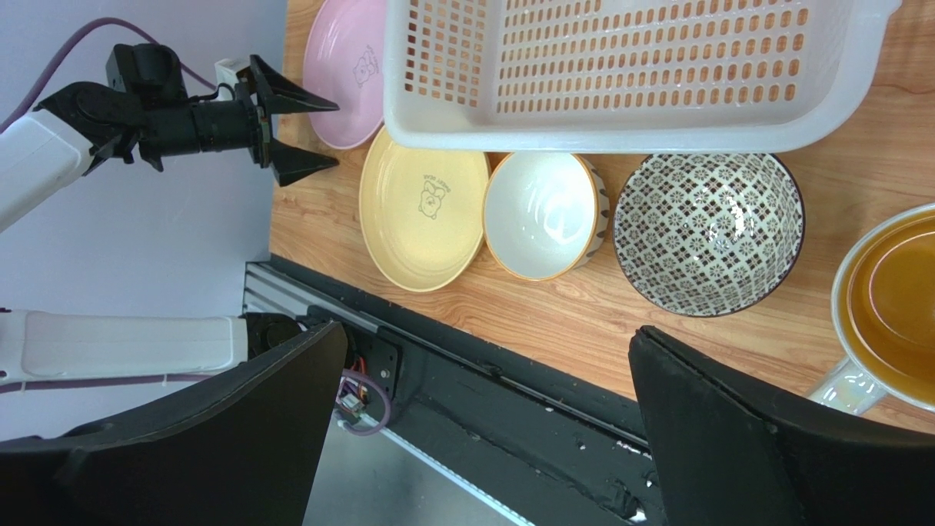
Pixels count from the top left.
Assuming grippers parked at each side edge of the image and the closer one picks things up, will the right gripper pick up the yellow-lined mug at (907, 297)?
Yes.

Which way does the yellow-lined mug travel if it's shoved inward, toward the photo's middle, left or right?
Left.

